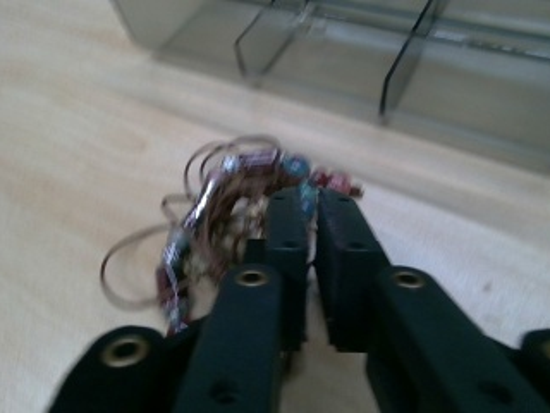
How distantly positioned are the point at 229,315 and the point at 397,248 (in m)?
0.074

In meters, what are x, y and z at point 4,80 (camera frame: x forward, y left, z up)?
(0.194, 0.141, 0.066)

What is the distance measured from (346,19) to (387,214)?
110 millimetres

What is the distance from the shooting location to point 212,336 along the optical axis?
0.187 feet

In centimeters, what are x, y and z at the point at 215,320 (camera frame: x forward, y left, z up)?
(6.0, 0.9, -1.8)

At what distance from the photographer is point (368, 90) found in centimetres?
15.6

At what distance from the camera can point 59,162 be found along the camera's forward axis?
0.516 feet

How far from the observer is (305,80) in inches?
6.46

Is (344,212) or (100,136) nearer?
(344,212)

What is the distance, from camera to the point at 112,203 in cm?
14.2

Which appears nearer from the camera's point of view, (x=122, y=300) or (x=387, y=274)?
(x=387, y=274)

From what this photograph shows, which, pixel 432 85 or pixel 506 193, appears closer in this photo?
pixel 506 193

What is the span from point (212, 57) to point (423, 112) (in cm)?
10.1

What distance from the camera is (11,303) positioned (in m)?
0.125

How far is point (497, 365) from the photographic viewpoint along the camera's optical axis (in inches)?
1.98

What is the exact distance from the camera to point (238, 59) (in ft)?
0.567

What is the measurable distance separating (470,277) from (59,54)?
22.0 centimetres
